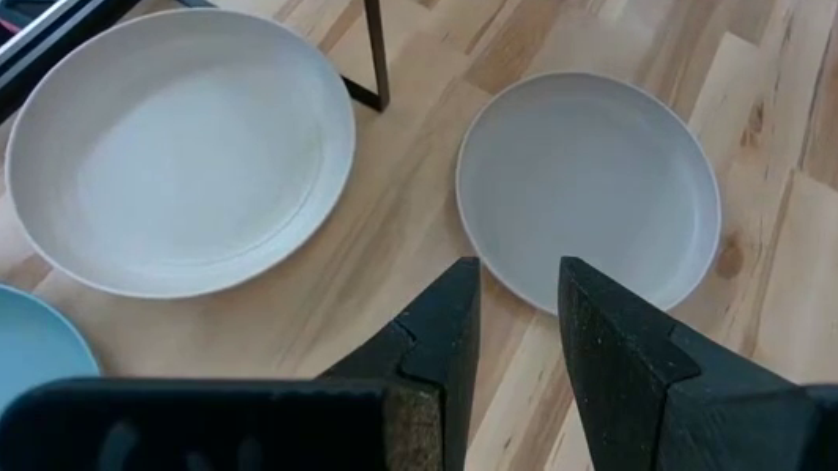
Operator: Say whether the white plate at (x=180, y=150) appears up or down from the pale blue plate at (x=29, y=345) in the image.
A) up
B) down
Robot: A
Operator: If we drive the gripper forward 5 cm, do the fingertips stop short of the point where they'd be even with the pale blue plate at (x=29, y=345)?
A) No
B) Yes
Robot: B
Operator: Imagine someone sliding the pale blue plate at (x=29, y=345) over to the white plate at (x=180, y=150). Right or left, in the image?
A) left
B) right
Robot: B
Operator: Would the fingertips go beyond being level with the white plate at (x=180, y=150) if the gripper moved 9.9 cm the way it points?
A) No
B) Yes
Robot: A
